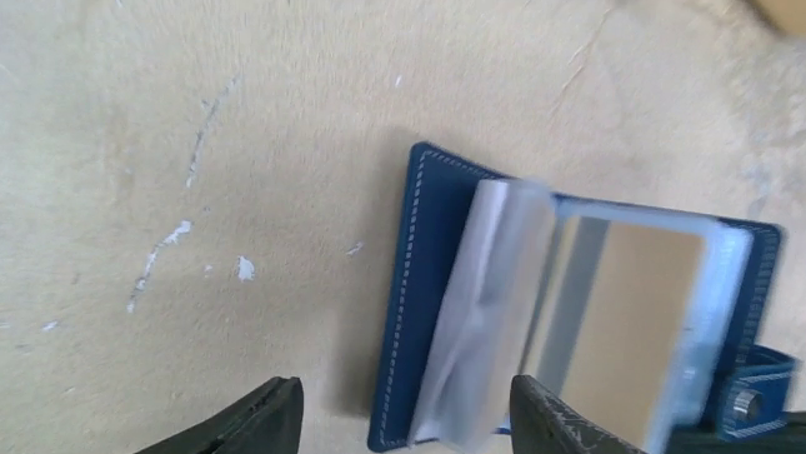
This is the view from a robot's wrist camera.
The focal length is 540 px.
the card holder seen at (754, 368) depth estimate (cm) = 16
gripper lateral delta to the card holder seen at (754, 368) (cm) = 10 right
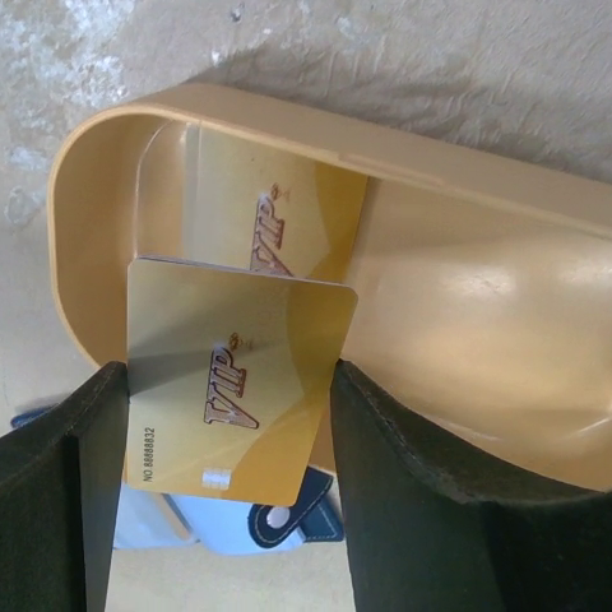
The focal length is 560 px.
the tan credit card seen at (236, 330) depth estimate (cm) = 13
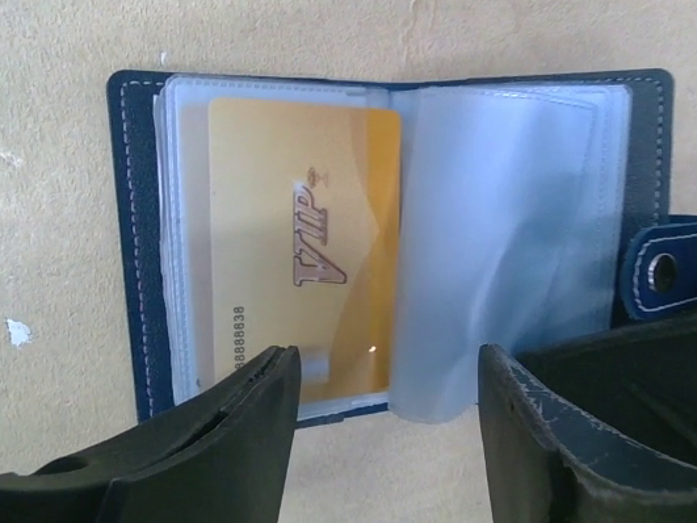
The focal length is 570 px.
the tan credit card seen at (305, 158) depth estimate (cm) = 16
